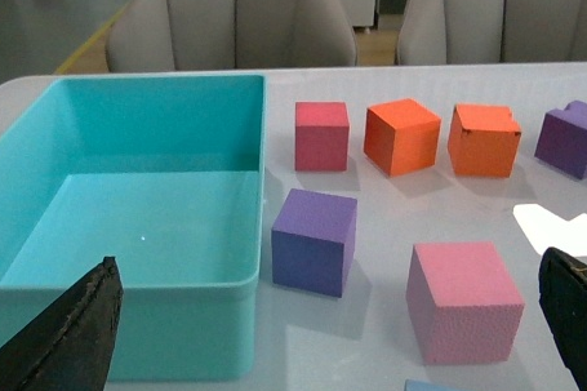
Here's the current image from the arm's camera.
**What displacement of the pink cube seen at (323, 124), in camera-frame left/right, up/down and forward/back, would make it coincide with the purple cube seen at (581, 134)?
A) left by 0.27m, down by 0.01m, back by 0.02m
B) right by 0.27m, down by 0.01m, back by 0.02m**
B

**What is the depth of the turquoise bin seen at (138, 170) relative to the block seen at (466, 305), as seen from the camera: farther or closer?
A) closer
B) farther**
B

**Judging by the image, which way, down or up, should the block seen at (466, 305) go to reach the pink cube seen at (323, 124)?
A) up
B) down**
A

**To reach the turquoise bin seen at (138, 170), which way would the block seen at (466, 305) need to slide across the image, right or left?
A) right
B) left**
B

**On screen, must the block seen at (466, 305) move down or up to reach the turquoise bin seen at (138, 170)?
A) down
B) up**
B

**Is the block seen at (466, 305) less wide than 0.04m?
A) No
B) Yes**
A

**Suppose the fingers open to 0.024m. Is the pink cube seen at (323, 124) narrow enough to slip between them?
A) Yes
B) No**
B

